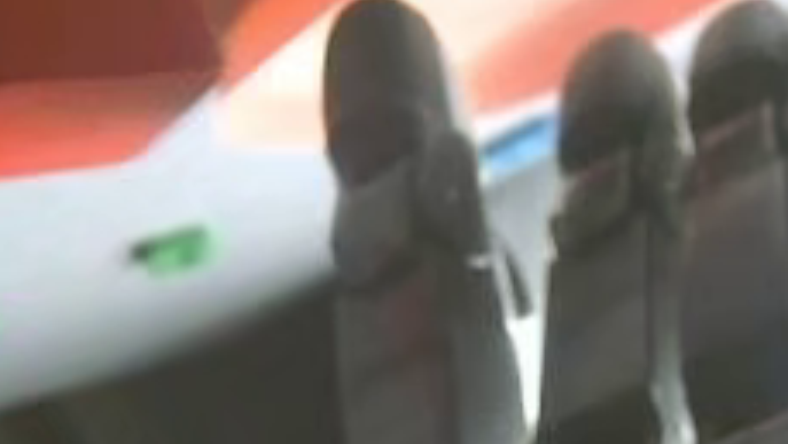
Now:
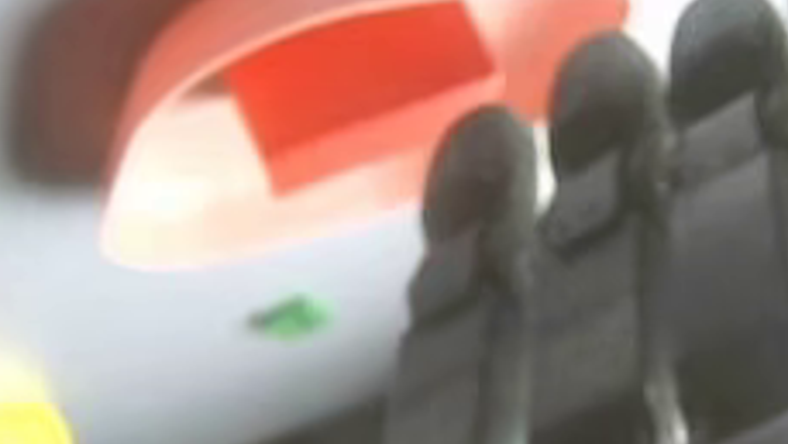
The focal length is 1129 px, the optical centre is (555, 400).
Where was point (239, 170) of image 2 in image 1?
[324, 41]
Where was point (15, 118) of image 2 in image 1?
out of view
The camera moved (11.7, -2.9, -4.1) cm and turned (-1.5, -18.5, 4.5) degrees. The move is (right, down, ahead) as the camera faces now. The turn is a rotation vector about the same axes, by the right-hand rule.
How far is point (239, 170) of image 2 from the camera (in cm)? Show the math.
Match in image 1: (324, 41)
Lens distortion: small
Corrected for the turn = (324, 41) rotated by (1.5, 18.5, -4.5) degrees = (663, 19)
Disparity in x = 663 − 239 = 424 px
Pixels from centre = 663 − 555 = 108 px
Depth = (focal length × move right − pixels from centre × move ahead) ÷ disparity = (1129 × 11.7 − 108 × (-4.1)) ÷ 424 = (13209.3 − (-442.8)) ÷ 424 = 13652.1 ÷ 424 = 32.2 cm
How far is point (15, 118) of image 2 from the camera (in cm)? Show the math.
Match in image 1: out of view, so can't triangulate
Estimated depth ≈ 25.4 cm
